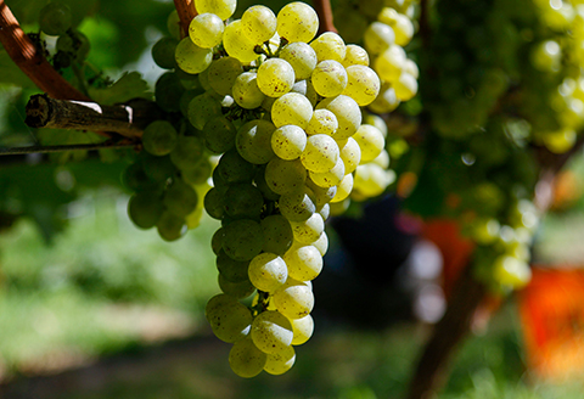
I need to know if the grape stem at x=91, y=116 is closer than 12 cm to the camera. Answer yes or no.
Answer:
No
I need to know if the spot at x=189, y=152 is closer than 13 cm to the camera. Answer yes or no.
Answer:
No
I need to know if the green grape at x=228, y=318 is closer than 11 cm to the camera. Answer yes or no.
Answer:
No
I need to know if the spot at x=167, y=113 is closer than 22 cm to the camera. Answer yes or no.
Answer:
No
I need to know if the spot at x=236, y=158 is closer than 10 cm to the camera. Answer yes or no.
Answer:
No
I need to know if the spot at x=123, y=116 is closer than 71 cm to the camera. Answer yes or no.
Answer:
Yes
